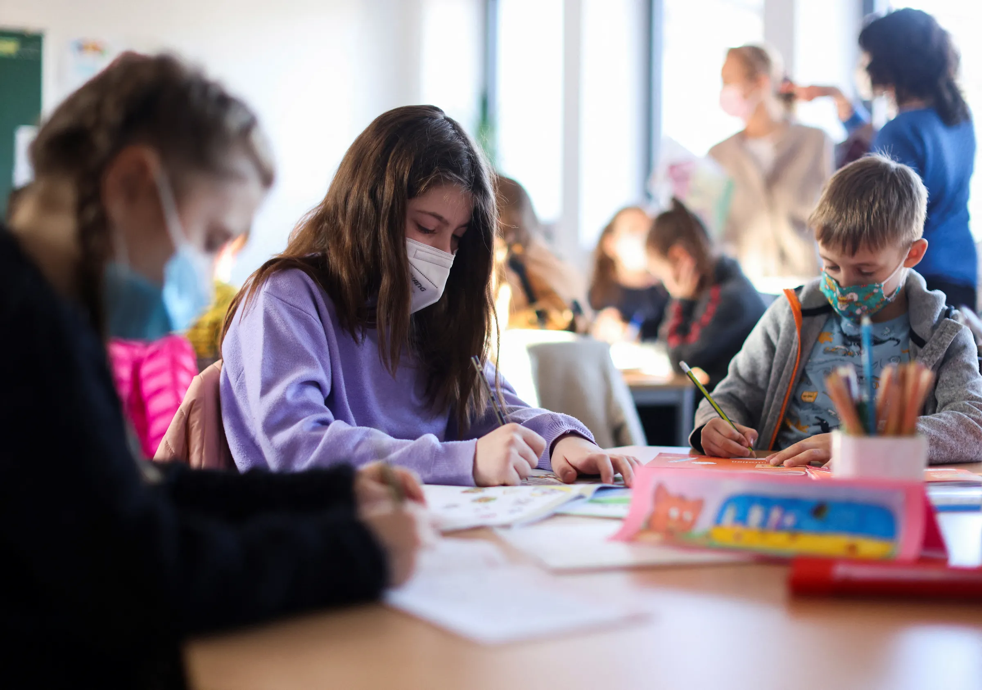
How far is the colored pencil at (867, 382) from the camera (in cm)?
82.8
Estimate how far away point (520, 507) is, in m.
0.98
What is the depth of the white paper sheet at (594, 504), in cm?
99.9
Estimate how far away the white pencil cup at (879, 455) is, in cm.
82.2
